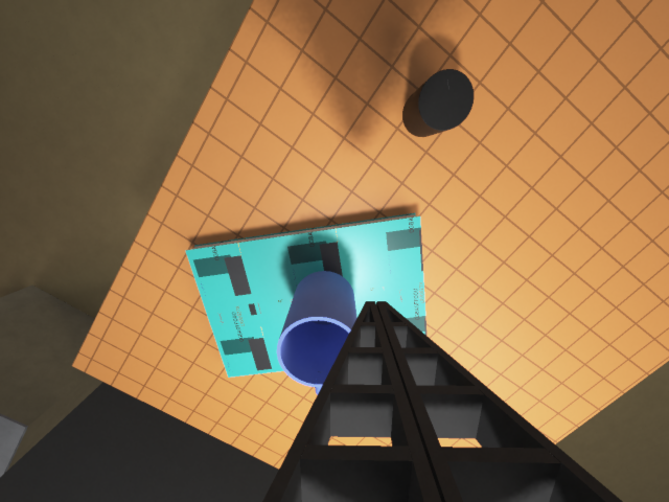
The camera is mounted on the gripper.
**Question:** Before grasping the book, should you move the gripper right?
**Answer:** No.

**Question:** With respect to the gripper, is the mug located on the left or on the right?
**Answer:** left

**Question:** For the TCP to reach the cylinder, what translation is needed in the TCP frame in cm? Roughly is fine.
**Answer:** right by 6, up by 12, forward by 10

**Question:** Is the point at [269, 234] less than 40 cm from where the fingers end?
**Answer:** Yes.

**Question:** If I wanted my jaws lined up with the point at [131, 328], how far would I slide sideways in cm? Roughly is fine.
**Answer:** left by 28

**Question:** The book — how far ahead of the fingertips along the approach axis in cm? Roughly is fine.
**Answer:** 14

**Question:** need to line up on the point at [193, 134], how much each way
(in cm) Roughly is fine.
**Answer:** left by 16, up by 11

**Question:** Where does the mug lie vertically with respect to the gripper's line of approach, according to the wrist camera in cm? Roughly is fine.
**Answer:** down by 9

